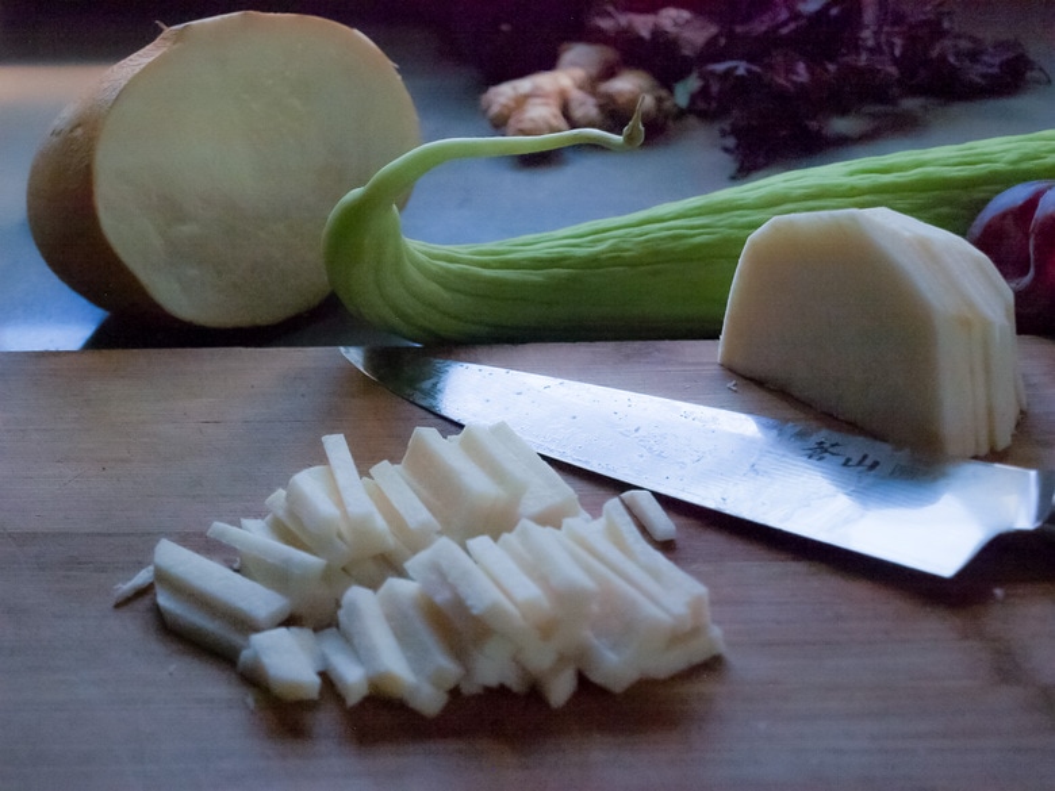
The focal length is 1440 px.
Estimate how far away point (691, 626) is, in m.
0.336
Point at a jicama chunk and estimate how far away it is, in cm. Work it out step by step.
Position in the image: (878, 327)
Edges: (740, 262), (1019, 395)
Apparent size = √((1019 - 740)² + (395 - 262)²) = 309 px
Real size ≈ 8.6 cm
Depth = focal length × real size / apparent size = 1440 × 8.6 / 309 = 40.1 cm
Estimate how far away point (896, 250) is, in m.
0.391
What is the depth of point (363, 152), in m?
0.512
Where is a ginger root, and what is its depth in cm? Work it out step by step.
Position in the image: (576, 95)
Edges: (480, 104), (664, 88)
Apparent size = √((664 - 480)² + (104 - 88)²) = 185 px
Real size ≈ 7.9 cm
Depth = focal length × real size / apparent size = 1440 × 7.9 / 185 = 61.5 cm
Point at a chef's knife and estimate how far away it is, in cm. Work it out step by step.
Position in the image: (737, 460)
Edges: (342, 352), (1040, 525)
Apparent size = √((1040 - 342)² + (525 - 352)²) = 719 px
Real size ≈ 19.6 cm
Depth = focal length × real size / apparent size = 1440 × 19.6 / 719 = 39.3 cm
